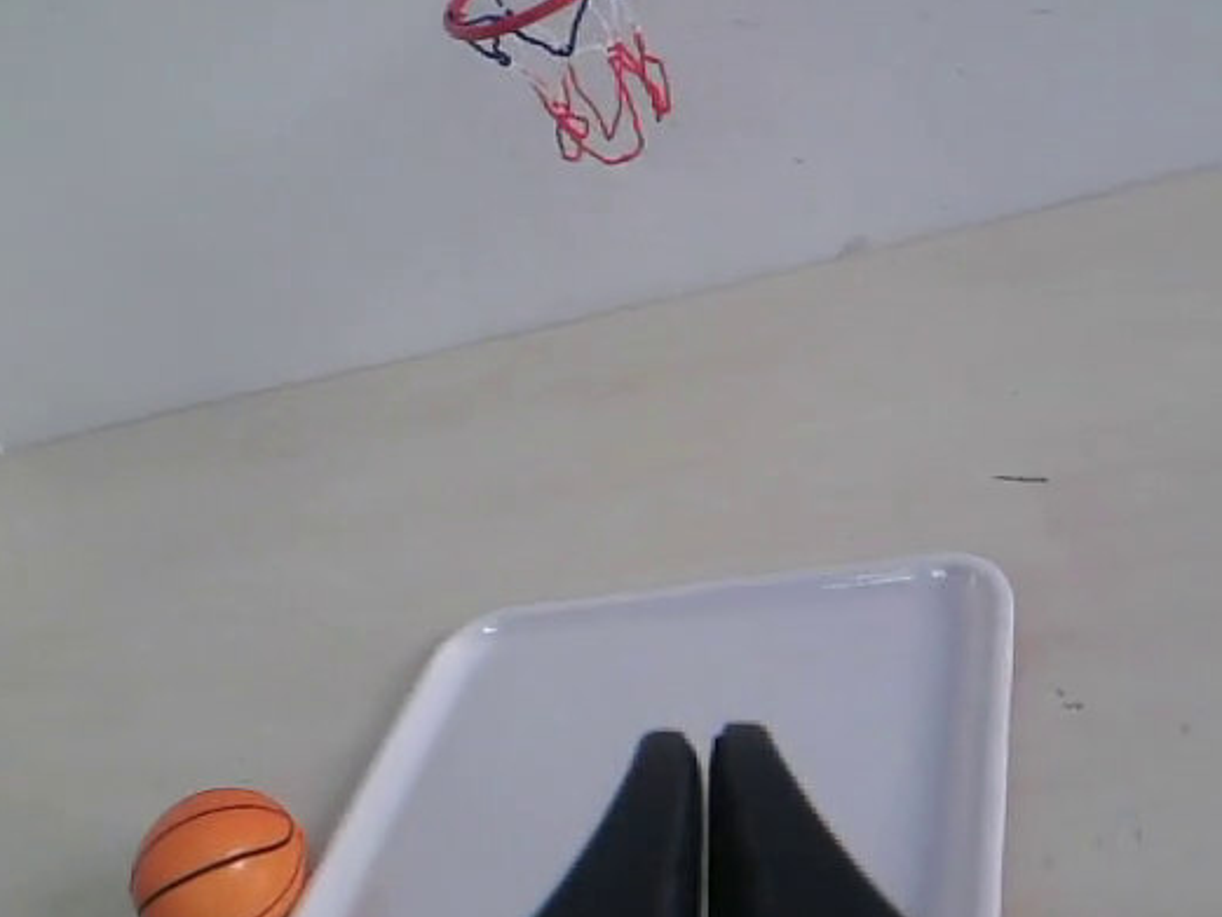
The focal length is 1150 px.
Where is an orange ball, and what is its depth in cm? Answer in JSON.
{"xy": [219, 871], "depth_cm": 41.1}
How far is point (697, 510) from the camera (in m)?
0.547
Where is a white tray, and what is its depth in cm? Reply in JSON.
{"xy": [986, 765], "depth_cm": 36.5}
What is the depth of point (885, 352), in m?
0.592
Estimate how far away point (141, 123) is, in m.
0.775
